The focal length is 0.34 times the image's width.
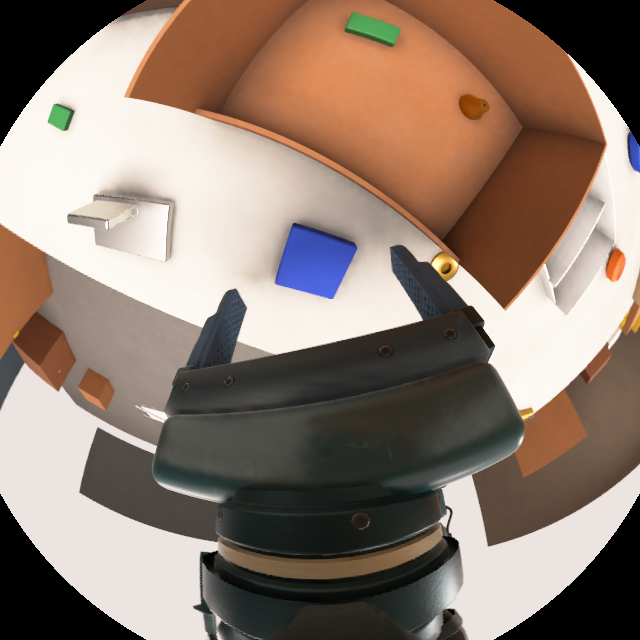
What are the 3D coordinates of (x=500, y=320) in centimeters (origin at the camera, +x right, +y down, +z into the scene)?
(24.5, 0.1, 22.7)

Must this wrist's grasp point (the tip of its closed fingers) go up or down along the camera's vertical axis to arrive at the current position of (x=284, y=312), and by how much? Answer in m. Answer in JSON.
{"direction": "down", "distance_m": 0.022}

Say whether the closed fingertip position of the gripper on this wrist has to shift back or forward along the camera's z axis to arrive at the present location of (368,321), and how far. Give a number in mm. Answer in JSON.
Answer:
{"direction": "forward", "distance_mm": 64}

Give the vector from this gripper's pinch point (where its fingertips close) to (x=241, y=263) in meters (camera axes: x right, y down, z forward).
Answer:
(-0.059, -0.016, 0.016)

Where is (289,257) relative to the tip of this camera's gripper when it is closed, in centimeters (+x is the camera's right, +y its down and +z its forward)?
(-1.7, -1.6, 0.4)

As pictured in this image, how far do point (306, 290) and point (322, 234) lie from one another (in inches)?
1.86

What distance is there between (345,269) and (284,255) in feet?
0.154

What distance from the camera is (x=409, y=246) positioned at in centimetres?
16.3

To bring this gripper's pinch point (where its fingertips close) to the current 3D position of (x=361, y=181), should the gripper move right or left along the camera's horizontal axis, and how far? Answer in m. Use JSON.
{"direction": "right", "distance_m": 0.027}

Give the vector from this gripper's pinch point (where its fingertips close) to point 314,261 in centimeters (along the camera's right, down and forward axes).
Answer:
(0.1, -1.4, 0.7)

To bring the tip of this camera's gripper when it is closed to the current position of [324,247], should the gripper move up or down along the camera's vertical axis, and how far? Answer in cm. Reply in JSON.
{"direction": "up", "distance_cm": 2.2}

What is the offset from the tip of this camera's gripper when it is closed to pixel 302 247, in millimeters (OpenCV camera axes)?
(-8, -22, -1)

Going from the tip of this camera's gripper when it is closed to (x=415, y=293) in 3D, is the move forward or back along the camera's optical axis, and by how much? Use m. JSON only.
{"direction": "back", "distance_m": 0.040}

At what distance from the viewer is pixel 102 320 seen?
1.117 metres

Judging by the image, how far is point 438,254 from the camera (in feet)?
0.544

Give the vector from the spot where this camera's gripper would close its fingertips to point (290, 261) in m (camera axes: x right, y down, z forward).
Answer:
(-0.017, -0.013, 0.006)

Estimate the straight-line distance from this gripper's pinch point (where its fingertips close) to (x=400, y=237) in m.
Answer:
0.078

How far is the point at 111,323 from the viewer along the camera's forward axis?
3.754 ft

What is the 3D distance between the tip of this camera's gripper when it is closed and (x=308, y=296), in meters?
0.043

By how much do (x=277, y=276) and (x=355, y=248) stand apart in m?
0.062
